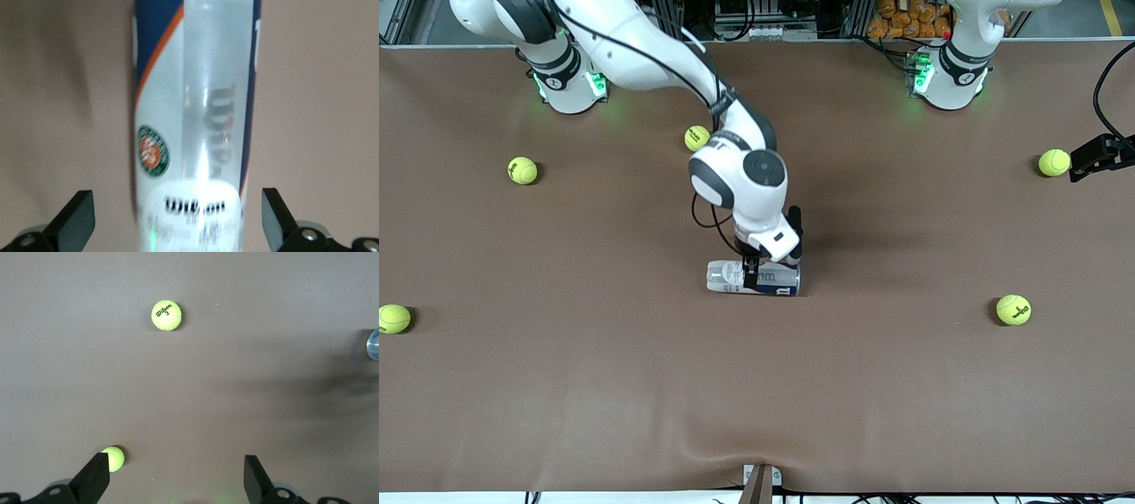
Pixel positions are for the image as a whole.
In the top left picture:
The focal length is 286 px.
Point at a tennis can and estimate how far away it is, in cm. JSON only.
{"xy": [195, 104], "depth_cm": 14.3}
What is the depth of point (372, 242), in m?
0.10
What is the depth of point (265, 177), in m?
0.25
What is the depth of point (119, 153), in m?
0.23
